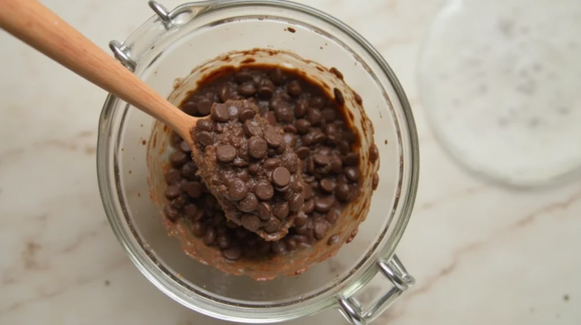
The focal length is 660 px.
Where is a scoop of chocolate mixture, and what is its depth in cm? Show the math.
Location: (249, 169)
Edge pixels: (213, 104), (285, 233)
Apparent span = √((285 - 213)² + (233 - 104)²) = 148 px
Physical span ≈ 5.8 cm
Depth = focal length × physical span / apparent span = 660 × 5.8 / 148 = 25.9 cm
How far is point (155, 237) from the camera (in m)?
0.286
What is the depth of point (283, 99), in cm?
30.8
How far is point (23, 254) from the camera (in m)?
0.311
